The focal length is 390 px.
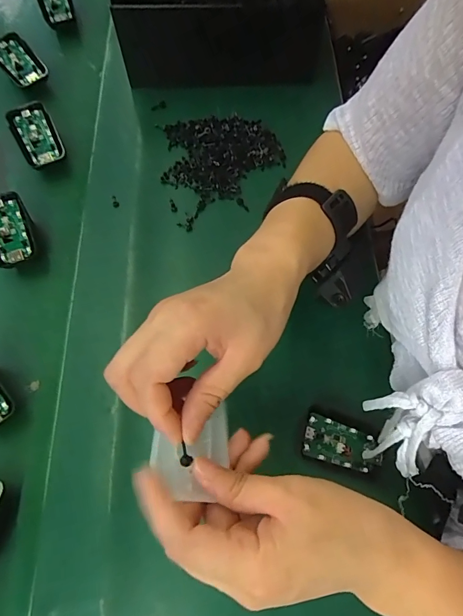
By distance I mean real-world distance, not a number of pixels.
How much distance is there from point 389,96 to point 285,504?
0.882 feet

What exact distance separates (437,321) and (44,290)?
0.345 m

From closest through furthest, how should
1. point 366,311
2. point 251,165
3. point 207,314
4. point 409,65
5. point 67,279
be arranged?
point 207,314, point 409,65, point 366,311, point 67,279, point 251,165

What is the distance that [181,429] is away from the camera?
0.207 m

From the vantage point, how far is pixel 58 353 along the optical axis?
35.5 cm

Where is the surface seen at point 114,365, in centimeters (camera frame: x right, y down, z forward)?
(-6.2, 3.1, 20.8)

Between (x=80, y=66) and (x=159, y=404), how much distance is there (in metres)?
0.540

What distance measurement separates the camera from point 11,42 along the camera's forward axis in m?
0.494

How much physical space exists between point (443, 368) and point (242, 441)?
0.404ft

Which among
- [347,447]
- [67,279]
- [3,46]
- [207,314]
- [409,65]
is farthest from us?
[3,46]

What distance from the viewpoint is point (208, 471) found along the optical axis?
205mm

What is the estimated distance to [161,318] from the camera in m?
0.210

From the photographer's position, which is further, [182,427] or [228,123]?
[228,123]

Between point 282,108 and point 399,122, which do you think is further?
point 282,108

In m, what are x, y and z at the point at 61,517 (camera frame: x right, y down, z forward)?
(-0.130, 0.162, 0.292)

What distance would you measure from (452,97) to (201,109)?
33.8 cm

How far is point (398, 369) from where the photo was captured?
264mm

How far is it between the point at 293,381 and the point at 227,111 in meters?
0.360

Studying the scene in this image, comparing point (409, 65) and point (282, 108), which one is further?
point (282, 108)

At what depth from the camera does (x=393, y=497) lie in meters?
0.269

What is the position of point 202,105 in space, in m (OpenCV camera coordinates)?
(-0.035, -0.251, 0.505)

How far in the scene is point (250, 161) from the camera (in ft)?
1.449

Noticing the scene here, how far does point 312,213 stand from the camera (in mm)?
280
